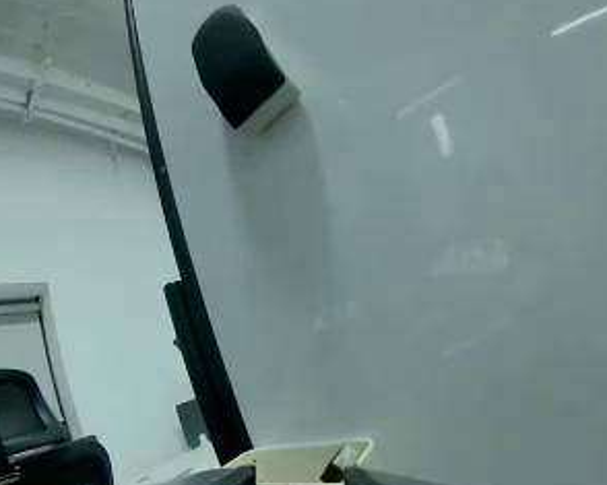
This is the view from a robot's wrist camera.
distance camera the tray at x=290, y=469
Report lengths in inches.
About 7.1 inches from the camera.
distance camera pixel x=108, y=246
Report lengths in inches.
About 70.3 inches from the camera.
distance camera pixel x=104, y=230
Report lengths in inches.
About 71.5 inches from the camera.
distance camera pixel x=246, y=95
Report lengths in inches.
About 8.6 inches from the camera.
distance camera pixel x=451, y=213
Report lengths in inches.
About 6.4 inches from the camera.
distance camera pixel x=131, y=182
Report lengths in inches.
About 86.2 inches from the camera.
